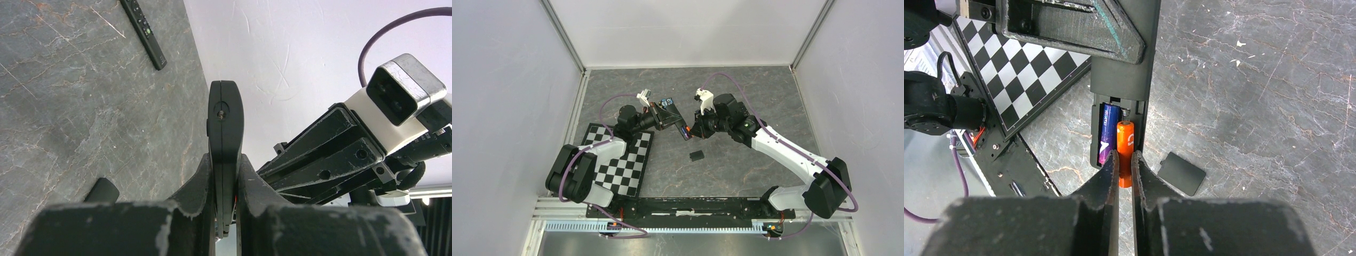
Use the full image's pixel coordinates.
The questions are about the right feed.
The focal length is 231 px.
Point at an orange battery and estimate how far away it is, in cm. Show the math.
Location: (1125, 140)
Opposite edges: (1125, 121), (1125, 188)
Span in the image = 188 - 121 = 67 px
Actual span: about 4.1 cm
Distance from the camera = focal length * actual span / span in the image = 231 * 4.1 / 67 = 14.1 cm
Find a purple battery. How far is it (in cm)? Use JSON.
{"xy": [1107, 133], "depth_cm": 14.7}
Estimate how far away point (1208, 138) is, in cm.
30.5
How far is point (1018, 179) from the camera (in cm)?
41.6
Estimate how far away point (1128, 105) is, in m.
0.144
